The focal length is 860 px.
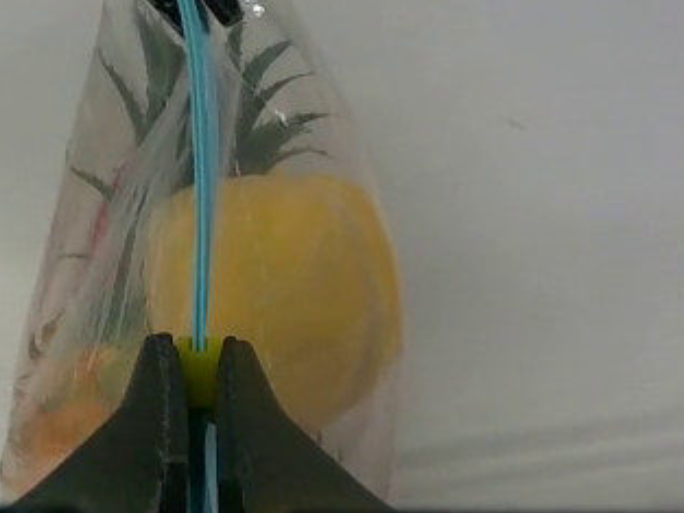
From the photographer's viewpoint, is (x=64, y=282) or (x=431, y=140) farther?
(x=431, y=140)

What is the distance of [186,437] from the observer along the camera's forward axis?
97 millimetres

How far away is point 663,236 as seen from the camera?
47.1cm

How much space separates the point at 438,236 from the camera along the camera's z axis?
0.443 m

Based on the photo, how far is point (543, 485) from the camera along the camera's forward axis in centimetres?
42.7

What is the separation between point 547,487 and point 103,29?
0.315m

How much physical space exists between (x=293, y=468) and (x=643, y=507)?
1.277 ft

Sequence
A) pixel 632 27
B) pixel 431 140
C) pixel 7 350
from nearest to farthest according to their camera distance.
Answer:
pixel 7 350, pixel 431 140, pixel 632 27

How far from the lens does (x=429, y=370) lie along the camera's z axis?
0.426 m

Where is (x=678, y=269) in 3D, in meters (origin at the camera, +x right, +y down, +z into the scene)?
(0.170, 0.007, 0.468)

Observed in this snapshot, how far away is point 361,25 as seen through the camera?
0.461 m

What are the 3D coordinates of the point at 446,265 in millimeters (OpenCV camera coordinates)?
(51, 4, 440)

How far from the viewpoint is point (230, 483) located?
8.5 centimetres

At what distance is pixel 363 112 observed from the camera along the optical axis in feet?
1.475

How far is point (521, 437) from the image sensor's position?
1.409 feet

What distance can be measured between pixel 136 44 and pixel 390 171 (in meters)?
0.145

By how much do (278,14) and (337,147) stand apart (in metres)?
0.080

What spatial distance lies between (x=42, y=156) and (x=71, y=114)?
0.026 m

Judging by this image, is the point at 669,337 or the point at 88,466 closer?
the point at 88,466

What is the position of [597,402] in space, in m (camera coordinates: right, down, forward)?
(0.123, 0.072, 0.442)

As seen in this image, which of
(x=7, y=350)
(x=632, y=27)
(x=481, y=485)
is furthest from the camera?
(x=632, y=27)

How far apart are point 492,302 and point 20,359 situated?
232 mm

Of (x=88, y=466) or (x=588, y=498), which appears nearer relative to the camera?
(x=88, y=466)
